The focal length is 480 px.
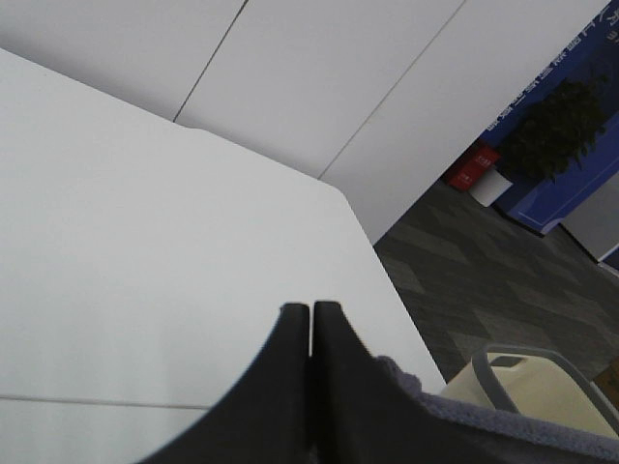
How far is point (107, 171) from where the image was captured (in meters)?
0.704

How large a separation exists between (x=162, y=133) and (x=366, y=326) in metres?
0.503

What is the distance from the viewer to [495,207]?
5.752m

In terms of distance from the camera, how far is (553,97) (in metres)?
5.017

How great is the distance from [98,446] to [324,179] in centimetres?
90.3

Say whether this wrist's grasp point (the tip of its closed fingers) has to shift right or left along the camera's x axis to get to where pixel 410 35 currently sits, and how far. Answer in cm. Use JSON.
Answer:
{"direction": "right", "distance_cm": 22.3}

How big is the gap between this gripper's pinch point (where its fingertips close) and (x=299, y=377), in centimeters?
3.8

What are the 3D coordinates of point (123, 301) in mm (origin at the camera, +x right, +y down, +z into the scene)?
(-210, 103, 546)

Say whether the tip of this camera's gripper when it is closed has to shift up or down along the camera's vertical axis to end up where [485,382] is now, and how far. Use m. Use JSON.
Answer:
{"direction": "down", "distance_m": 0.140}

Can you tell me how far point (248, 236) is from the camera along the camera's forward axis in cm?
79.9

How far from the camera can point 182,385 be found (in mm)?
511

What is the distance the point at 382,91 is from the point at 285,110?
0.784 feet

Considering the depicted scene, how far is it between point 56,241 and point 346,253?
559mm

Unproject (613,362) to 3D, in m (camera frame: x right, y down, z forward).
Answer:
(1.099, 0.544, 1.729)

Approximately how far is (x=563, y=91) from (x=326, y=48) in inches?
191.26

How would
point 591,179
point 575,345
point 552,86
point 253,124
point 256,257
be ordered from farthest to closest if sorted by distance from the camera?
point 591,179
point 552,86
point 575,345
point 253,124
point 256,257

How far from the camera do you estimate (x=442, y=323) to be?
8.907 ft

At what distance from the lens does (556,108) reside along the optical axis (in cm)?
501.5

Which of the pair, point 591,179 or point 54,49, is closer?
point 54,49

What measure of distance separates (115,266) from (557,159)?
17.872ft

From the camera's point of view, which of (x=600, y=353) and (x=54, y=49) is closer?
(x=54, y=49)

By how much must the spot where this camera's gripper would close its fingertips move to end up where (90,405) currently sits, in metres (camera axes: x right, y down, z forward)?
(-0.197, 0.145, 0.317)

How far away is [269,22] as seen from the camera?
0.903 meters

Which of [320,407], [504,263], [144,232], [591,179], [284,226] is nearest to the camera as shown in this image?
[320,407]

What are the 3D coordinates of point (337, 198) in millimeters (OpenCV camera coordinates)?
(72, -29, 1161)

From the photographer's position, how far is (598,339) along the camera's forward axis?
426.6 centimetres

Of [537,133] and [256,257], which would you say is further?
[537,133]
